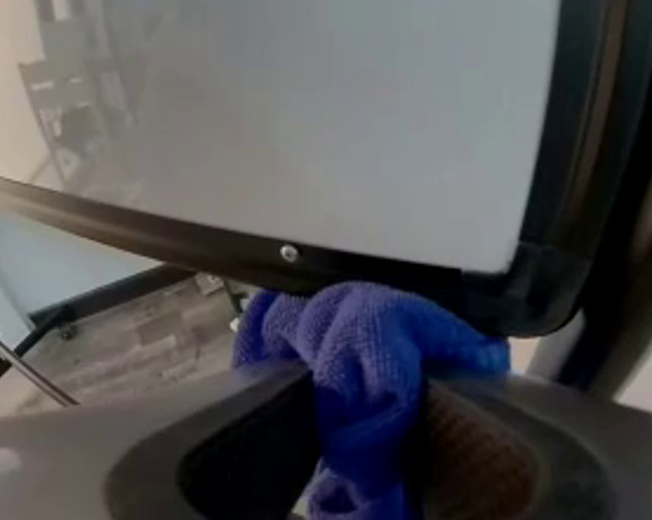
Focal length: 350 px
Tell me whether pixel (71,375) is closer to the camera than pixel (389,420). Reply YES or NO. NO
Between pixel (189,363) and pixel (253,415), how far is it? It comes to 114.4 cm.
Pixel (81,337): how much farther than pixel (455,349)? That's about 108.0 cm.
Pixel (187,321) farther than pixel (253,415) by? It's 114.5 cm farther away.
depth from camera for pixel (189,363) Estimated at 110.8 cm.
